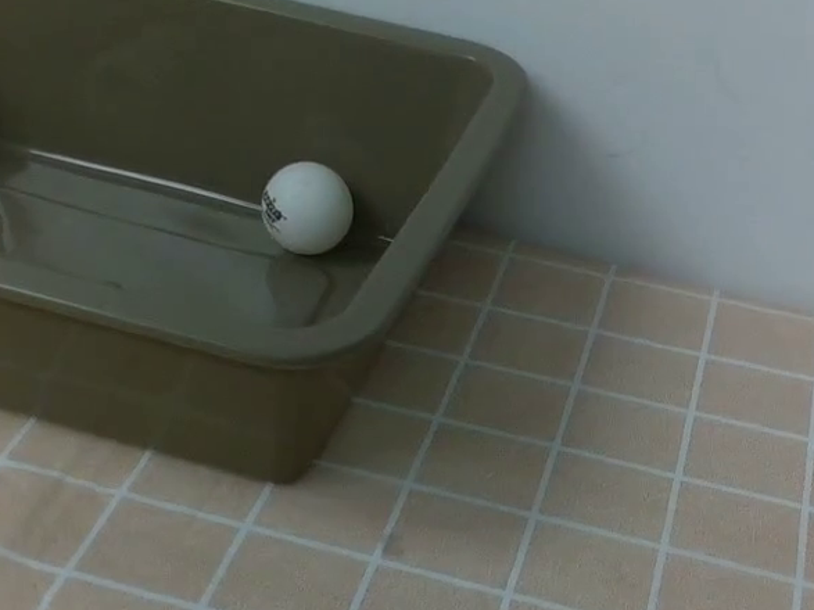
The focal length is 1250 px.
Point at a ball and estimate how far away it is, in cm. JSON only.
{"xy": [304, 205], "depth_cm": 54.9}
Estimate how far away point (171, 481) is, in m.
0.457
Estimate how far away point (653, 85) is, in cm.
52.3
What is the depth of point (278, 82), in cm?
55.7
